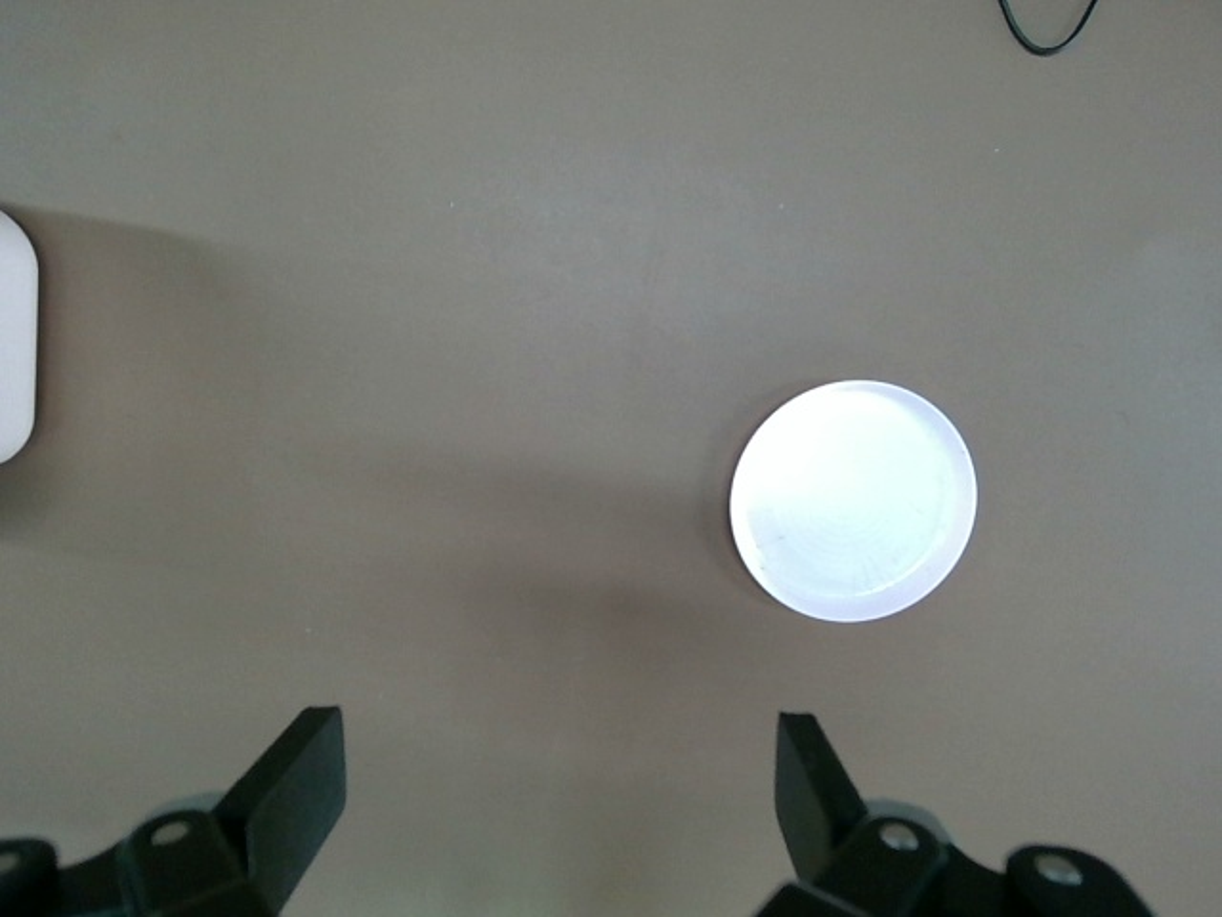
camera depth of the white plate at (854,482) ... 56.6 cm.
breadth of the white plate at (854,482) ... 18.6 cm.
